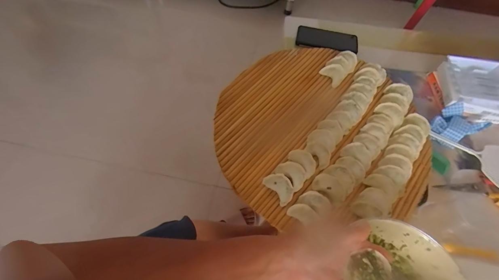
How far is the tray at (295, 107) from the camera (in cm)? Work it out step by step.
Edge pixels: (213, 144), (431, 144)
Actual size: about 44.2 cm
Apparent size = 431 - 213 = 218 px
Focal length: about 250 px
Depth = focal length * actual size / apparent size = 250 * 44.2 / 218 = 50.7 cm
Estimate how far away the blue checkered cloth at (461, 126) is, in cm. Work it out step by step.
Edge pixels: (430, 122), (492, 123)
Actual size: about 13.3 cm
Apparent size = sqrt((492 - 430)^2 + (123 - 122)^2) = 62 px
Depth = focal length * actual size / apparent size = 250 * 13.3 / 62 = 53.6 cm
